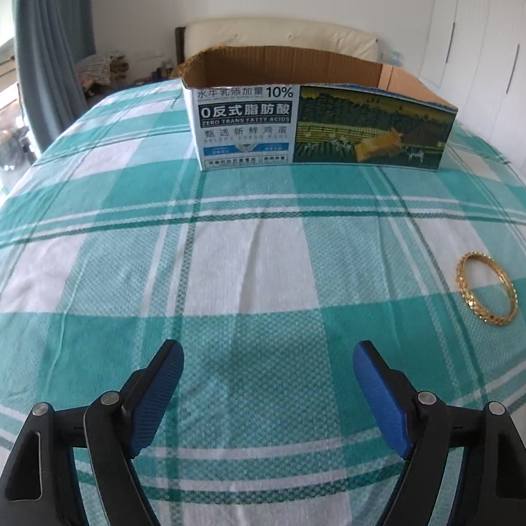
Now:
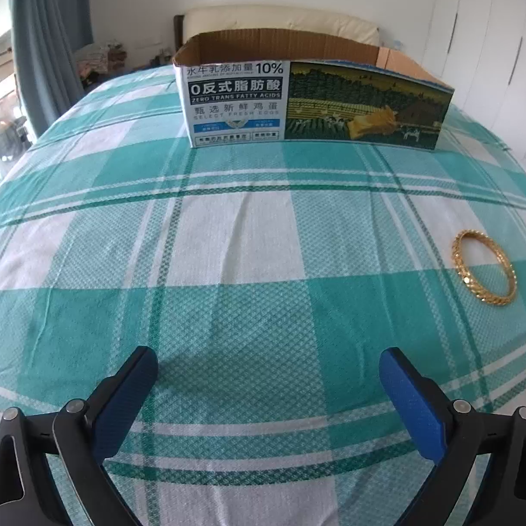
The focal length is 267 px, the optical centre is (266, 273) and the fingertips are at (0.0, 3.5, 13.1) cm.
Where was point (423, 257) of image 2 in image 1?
[429, 281]
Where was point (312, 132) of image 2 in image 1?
[320, 155]
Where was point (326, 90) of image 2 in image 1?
[334, 114]
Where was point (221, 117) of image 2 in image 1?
[231, 140]
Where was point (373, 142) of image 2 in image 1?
[379, 164]
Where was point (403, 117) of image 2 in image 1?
[408, 138]
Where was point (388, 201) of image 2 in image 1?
[395, 226]
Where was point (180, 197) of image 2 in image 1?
[193, 223]
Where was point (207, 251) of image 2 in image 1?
[223, 281]
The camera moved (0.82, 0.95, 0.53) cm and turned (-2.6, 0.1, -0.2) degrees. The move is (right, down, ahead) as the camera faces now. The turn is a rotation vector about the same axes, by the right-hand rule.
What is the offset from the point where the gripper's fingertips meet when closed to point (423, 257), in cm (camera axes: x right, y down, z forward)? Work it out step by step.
Match in image 1: (429, 281)
Lens distortion: too large to triangulate
Estimated depth ≈ 15.2 cm
Right of the camera ≈ 10.2 cm
Down from the camera ≈ -1.1 cm
From the fingertips = (right, down, depth) − fingertips = (10.2, -1.1, 15.2) − (0.0, 3.5, 13.1) = (10.2, -4.6, 2.1) cm
Between the fingers? no
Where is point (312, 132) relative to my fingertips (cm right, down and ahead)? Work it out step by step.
Match in image 1: (320, 155)
Lens distortion: too large to triangulate
Estimated depth ≈ 21.9 cm
Right of the camera ≈ 4.3 cm
Down from the camera ≈ -13.1 cm
From the fingertips = (right, down, depth) − fingertips = (4.3, -13.1, 21.9) − (0.0, 3.5, 13.1) = (4.3, -16.6, 8.8) cm
Between the fingers? no
